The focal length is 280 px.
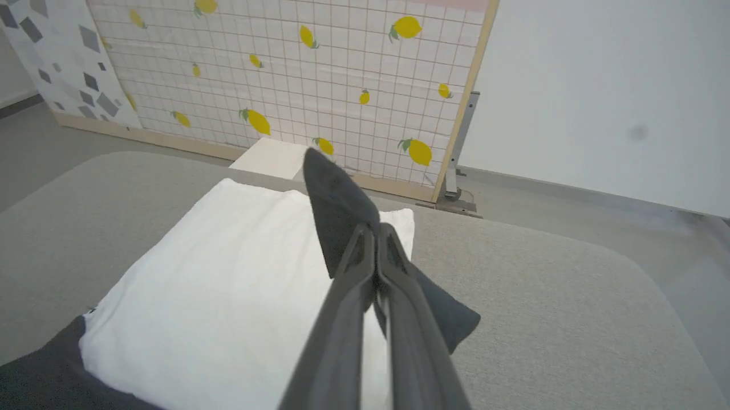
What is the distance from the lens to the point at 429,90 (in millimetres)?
809

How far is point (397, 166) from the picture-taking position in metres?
1.003

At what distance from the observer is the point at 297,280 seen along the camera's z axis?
35.4cm

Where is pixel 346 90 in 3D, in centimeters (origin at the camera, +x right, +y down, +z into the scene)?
(-5.6, -35.6, 87.1)

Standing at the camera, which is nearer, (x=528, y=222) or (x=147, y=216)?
(x=147, y=216)

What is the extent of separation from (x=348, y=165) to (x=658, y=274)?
1.106 m

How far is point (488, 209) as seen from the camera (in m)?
1.070

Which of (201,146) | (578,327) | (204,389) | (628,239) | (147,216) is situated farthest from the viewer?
(201,146)

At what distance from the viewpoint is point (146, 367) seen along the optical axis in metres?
0.272

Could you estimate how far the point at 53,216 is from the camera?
0.425 meters

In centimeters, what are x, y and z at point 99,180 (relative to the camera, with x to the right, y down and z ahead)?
(-49.3, -4.6, 50.2)

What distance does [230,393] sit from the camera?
261mm

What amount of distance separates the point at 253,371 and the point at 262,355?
1.6cm

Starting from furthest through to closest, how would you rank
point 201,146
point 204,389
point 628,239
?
point 201,146, point 628,239, point 204,389

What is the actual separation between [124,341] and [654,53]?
1.321 m

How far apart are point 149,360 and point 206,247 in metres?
0.145

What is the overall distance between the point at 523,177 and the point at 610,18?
0.551 m

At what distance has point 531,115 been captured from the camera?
3.089ft

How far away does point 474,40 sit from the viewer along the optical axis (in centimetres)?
70.6

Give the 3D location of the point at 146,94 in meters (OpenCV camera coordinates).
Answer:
(-0.857, -0.433, 1.069)

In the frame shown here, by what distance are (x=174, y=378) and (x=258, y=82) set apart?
0.893 meters

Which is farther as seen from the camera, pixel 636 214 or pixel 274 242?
pixel 636 214

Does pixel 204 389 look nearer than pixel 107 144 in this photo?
Yes
